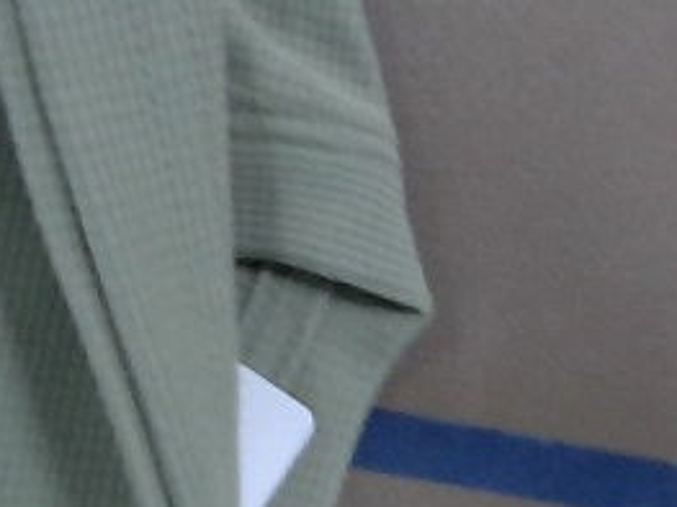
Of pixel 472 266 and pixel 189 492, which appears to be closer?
pixel 189 492

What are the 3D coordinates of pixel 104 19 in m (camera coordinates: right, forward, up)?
(-0.032, 0.162, 0.032)

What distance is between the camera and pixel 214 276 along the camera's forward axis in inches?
6.39

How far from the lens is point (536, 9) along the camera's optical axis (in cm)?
18.7

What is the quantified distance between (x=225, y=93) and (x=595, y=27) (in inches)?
2.40

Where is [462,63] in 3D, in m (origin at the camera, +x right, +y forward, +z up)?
(0.019, 0.185, 0.029)

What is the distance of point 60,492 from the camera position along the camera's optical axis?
16.8 centimetres

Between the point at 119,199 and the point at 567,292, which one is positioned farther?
the point at 567,292

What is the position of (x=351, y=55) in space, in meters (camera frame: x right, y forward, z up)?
(0.002, 0.177, 0.029)

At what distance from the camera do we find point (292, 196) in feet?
0.57

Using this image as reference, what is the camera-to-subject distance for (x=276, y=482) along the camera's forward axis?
0.578 feet

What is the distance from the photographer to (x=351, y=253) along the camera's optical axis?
0.17m

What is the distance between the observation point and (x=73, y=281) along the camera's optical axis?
156mm

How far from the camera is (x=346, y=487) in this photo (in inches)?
7.16

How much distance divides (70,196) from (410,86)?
5.6 cm

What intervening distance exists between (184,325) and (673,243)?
0.08m

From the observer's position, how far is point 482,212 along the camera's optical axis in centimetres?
18.5

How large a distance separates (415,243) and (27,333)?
0.06 metres

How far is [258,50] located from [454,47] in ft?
0.11

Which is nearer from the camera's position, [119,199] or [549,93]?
[119,199]
